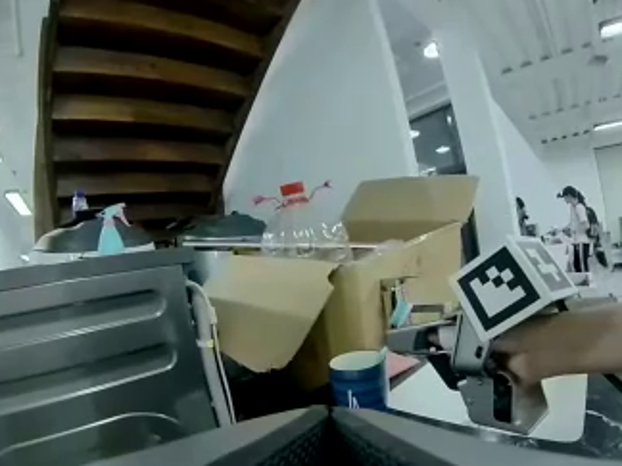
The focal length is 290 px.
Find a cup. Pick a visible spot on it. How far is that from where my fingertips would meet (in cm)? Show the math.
Where the fingertips would meet: pixel (345, 406), depth ≈ 11.0 cm
Cup: pixel (356, 374), depth ≈ 34.2 cm
Forward = object depth - fingertip depth = 34.2 - 11.0 = 23.2 cm
Right of the fingertips ≈ 2.9 cm
Down from the fingertips ≈ 7.1 cm
Straight-line distance = sqrt(forward^2 + right^2 + down^2) = sqrt(23.2^2 + 2.9^2 + 7.1^2) = 24.4 cm
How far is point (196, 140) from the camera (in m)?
1.816
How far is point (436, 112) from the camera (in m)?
5.061
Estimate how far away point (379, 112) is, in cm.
121.6
